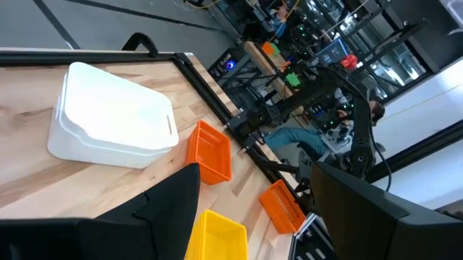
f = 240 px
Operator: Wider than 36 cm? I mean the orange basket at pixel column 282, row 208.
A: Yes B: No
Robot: B
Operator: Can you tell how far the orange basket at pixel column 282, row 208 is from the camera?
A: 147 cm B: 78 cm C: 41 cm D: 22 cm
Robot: B
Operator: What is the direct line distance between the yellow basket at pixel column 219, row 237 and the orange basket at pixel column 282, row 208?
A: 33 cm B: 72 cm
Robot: A
